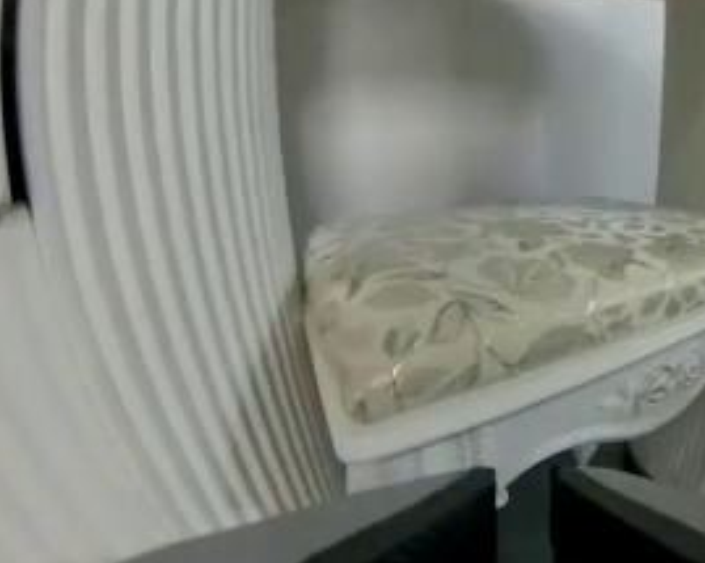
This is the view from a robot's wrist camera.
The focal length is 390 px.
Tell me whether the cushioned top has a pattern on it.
Yes, the cushioned top has a leafy, floral-looking pattern.
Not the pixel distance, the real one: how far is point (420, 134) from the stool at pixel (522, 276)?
47.9 cm
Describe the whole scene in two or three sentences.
A white piece of furniture with a carved apron and a padded, leaf-patterned seat stands on the right, in front of a pale, plain surface. To its left is a tall white surface with vertical ridges. The dark tips of a gripper show along the bottom edge.
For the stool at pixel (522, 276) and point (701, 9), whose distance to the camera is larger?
Point (701, 9)
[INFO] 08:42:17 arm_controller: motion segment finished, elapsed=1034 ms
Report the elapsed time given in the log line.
The elapsed time in the log line is 1034 ms.
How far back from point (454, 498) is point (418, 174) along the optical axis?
51.2 cm
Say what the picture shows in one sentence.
The picture shows a white seat with a patterned cushion beside a ridged white surface, seen from just above a gripper's dark fingers.
